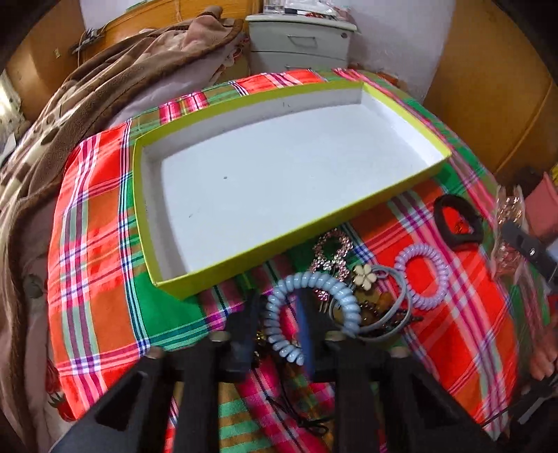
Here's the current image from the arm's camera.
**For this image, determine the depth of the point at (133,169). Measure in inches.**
The depth is 5.2 in.

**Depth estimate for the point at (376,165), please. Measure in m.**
About 0.179 m.

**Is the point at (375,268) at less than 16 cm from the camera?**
yes

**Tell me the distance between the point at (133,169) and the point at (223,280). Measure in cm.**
Around 11.1 cm, point to point.

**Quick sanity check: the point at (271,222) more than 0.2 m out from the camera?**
no

